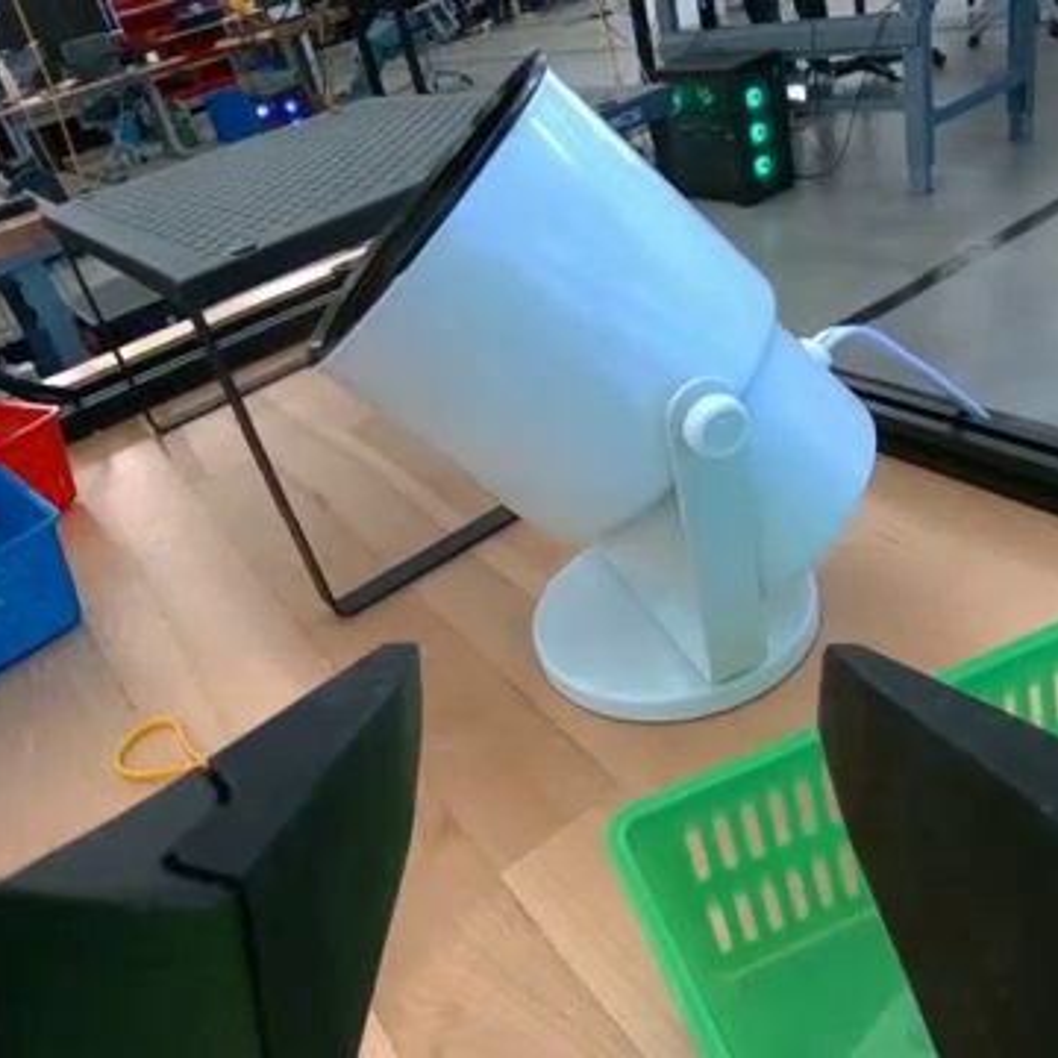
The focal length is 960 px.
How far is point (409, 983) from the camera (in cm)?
25.7
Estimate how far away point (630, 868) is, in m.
0.204
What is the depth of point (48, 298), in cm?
204.9
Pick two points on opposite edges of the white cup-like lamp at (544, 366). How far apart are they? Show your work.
Real span ≈ 19.3 cm
Opposite edges: (399, 221), (812, 635)
Span in the image = √((812 - 399)² + (635 - 221)²) = 585 px
